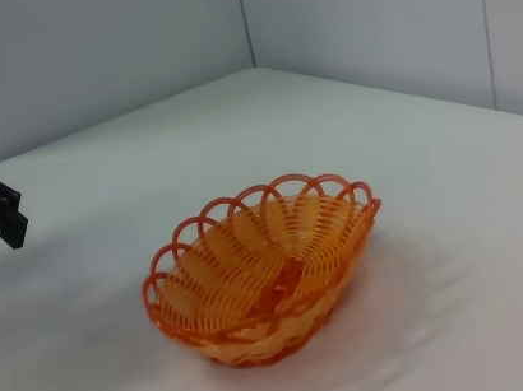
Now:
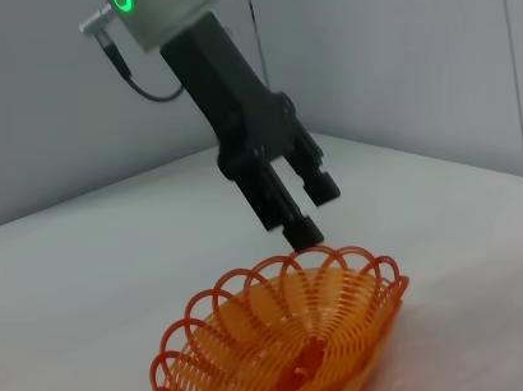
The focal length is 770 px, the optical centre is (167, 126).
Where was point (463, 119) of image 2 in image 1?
[437, 56]
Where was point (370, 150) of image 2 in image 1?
[348, 88]
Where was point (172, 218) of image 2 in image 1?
[159, 155]
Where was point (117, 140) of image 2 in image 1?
[104, 81]
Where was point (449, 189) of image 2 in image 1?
[422, 122]
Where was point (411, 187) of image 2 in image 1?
[386, 122]
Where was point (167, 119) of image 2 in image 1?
[152, 60]
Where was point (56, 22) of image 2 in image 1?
out of view
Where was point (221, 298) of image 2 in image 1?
[206, 225]
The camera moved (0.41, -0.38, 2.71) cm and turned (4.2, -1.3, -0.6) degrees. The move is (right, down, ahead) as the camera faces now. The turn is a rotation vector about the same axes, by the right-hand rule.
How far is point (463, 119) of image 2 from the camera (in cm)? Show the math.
Same point in image 1: (437, 56)
Lens distortion: small
With the camera's turn undone = (437, 56) rotated by (-4.2, 1.3, 0.6) degrees = (456, 115)
Disparity in x = 456 - 463 = -7 px, too small to triangulate
Estimated depth ≈ 71.0 cm
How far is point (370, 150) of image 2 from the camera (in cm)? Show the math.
Same point in image 1: (348, 88)
Lens distortion: small
With the camera's turn undone = (348, 88) rotated by (-4.2, 1.3, 0.6) degrees = (366, 146)
Disparity in x = 366 - 370 = -4 px, too small to triangulate
Estimated depth ≈ 81.0 cm
